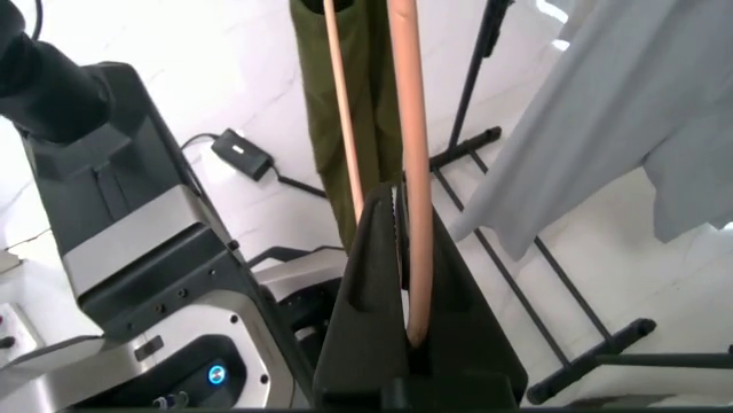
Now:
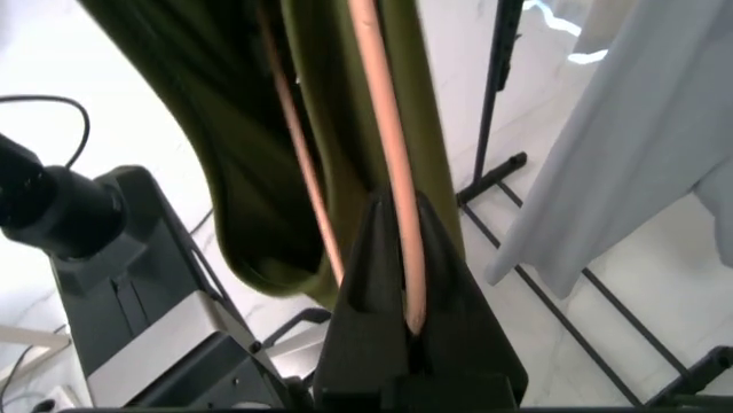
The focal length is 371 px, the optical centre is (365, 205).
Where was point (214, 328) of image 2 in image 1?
[196, 219]
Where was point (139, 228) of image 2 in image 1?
[124, 122]
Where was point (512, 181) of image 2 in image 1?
[485, 153]
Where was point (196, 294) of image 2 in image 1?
[179, 187]
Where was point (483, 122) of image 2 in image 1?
[466, 86]
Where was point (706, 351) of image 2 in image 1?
[629, 322]
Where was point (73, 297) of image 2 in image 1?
[50, 182]
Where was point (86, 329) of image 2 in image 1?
[63, 212]
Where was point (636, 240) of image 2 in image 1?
[587, 220]
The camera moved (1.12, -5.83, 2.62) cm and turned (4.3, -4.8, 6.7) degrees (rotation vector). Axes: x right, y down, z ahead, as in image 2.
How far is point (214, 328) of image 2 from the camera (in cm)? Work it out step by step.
Match in image 1: (196, 219)
Lens distortion: small
Corrected for the turn = (196, 219) rotated by (-4.3, 4.8, -6.7) degrees = (235, 263)
Parallax in y = 263 - 328 = -65 px
Pixels from centre = 263 - 205 = 58 px
Depth = (focal length * move down - pixels from centre * move ahead) / parallax = (371 * (-5.83) - 58 * 2.62) / (-65) = (-2162.93 - 151.96) / (-65) = -2314.89 / (-65) = 35.6 cm
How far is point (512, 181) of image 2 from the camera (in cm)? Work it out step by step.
Match in image 1: (485, 153)
Lens distortion: small
Corrected for the turn = (485, 153) rotated by (-4.3, 4.8, -6.7) degrees = (514, 164)
Parallax in y = 164 - 181 = -17 px
Pixels from centre = 164 - 205 = -41 px
Depth = (focal length * move down - pixels from centre * move ahead) / parallax = (371 * (-5.83) - (-41) * 2.62) / (-17) = (-2162.93 - (-107.42)) / (-17) = -2055.51 / (-17) = 120.9 cm
